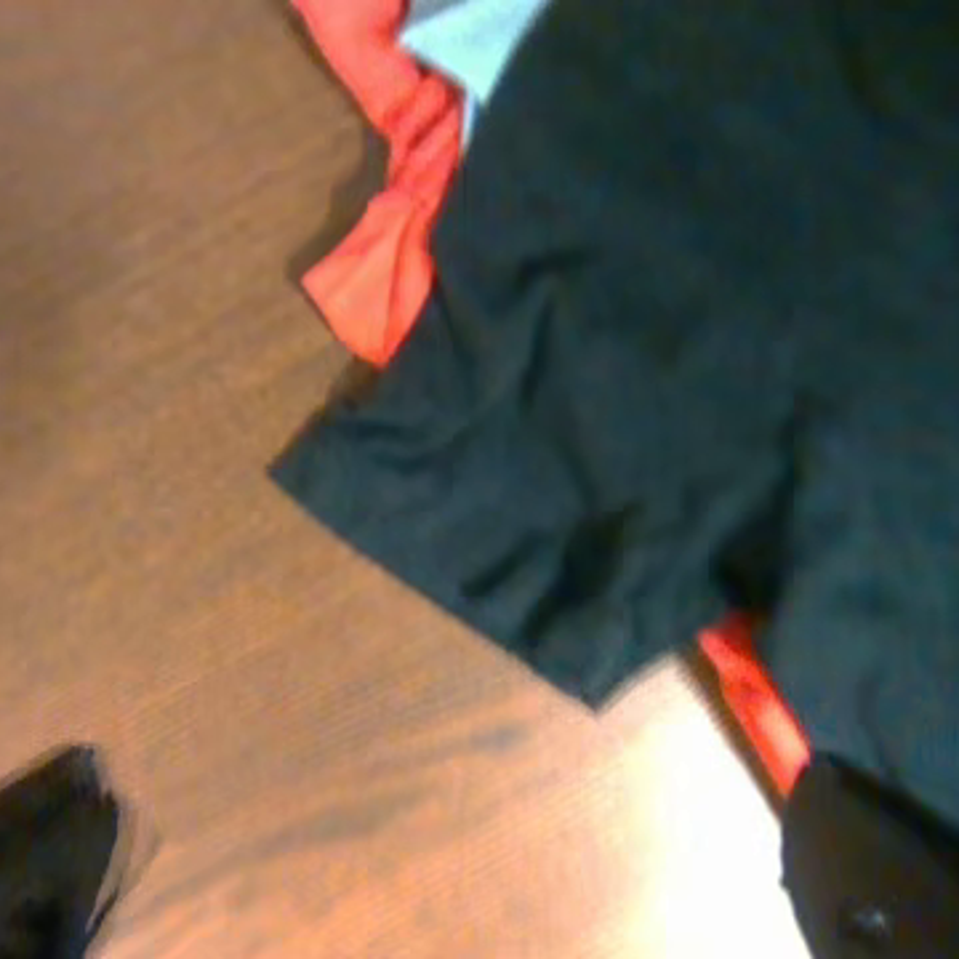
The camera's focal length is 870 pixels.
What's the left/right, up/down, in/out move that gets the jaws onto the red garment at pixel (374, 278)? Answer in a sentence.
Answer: You'd move 22 mm to the left, 18 mm up and 185 mm forward.
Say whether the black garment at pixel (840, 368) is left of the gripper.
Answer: nope
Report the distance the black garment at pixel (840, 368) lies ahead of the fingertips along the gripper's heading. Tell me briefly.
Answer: 177 mm or so.
